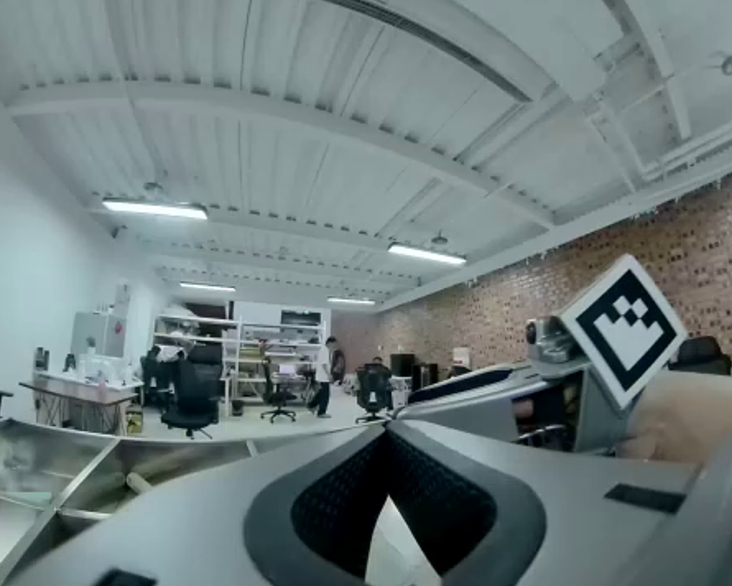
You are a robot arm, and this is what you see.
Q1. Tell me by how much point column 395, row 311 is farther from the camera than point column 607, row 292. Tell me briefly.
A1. Something like 4.86 m.

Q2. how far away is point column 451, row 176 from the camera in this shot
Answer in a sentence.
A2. It's roughly 2.08 m from the lens.

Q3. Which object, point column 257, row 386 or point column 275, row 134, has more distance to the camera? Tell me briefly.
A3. Looks like point column 257, row 386.

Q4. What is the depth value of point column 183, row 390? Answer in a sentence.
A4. Its depth is about 2.32 m.

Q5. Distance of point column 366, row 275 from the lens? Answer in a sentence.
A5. I'd say 4.47 m.

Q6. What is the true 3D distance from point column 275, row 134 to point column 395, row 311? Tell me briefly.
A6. Best guess: 3.84 m.

